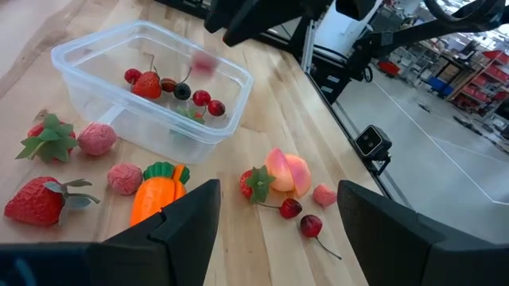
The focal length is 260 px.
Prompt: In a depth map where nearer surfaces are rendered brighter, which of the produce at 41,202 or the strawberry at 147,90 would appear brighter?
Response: The produce.

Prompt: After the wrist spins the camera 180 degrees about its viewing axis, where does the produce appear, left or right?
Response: Right.

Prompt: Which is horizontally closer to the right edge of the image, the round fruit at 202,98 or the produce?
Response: The round fruit.

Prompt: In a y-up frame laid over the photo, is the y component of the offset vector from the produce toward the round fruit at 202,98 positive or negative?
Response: Positive.

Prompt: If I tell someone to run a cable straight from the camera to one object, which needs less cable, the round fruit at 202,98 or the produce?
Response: The produce.

